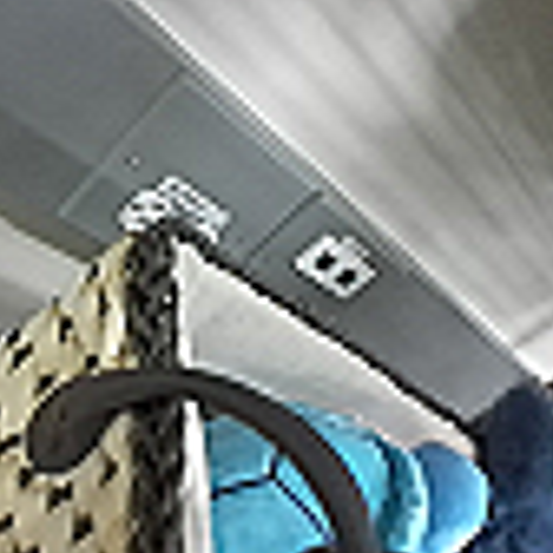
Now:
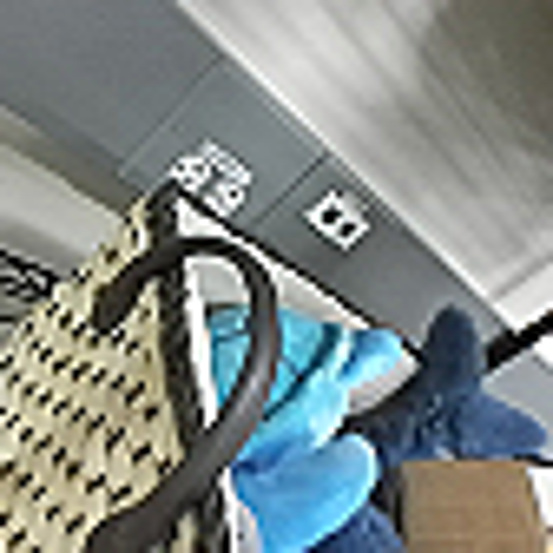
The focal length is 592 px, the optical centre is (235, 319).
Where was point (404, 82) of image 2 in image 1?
[418, 102]
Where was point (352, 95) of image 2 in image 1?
[352, 117]
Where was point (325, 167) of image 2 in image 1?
[319, 205]
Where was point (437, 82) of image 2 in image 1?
[458, 102]
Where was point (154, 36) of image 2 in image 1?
[94, 42]
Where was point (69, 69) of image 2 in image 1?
out of view
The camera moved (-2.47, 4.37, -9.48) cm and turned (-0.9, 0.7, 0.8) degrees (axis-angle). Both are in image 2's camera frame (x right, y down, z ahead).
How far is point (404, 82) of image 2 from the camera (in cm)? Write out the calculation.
Same point in image 1: (418, 102)
Lens distortion: small
Corrected for the turn = (418, 102) rotated by (0.9, -0.7, -0.8) degrees = (408, 90)
Parallax in y = 90 - 82 = 8 px, too small to triangulate
Depth by eye: about 52.2 cm
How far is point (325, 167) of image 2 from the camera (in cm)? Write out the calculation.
Same point in image 1: (319, 205)
Lens distortion: small
Corrected for the turn = (319, 205) rotated by (0.9, -0.7, -0.8) degrees = (310, 194)
Parallax in y = 194 - 167 = 27 px
Pixels from centre = 194 - 319 = -125 px
Depth = (focal length * move down - pixels from centre * move ahead) / parallax = (592 * 4.37 - (-125) * (-9.48)) / 27 = (2587.04 - 1185) / 27 = 1402.04 / 27 = 51.9 cm
